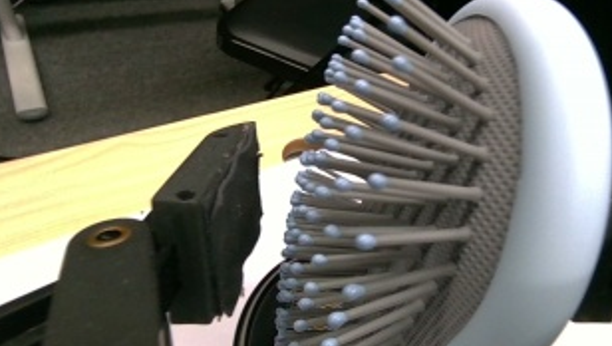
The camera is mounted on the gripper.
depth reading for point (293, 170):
0.35 m.
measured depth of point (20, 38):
1.37 m.
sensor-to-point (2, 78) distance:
1.30 m.
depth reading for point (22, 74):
1.26 m.
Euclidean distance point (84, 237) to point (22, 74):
1.42 m.
